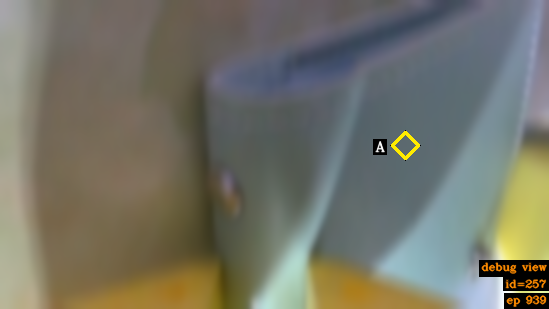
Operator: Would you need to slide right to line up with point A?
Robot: Yes.
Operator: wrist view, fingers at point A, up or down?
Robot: Up.
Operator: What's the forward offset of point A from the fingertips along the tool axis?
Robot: 1.2 cm.
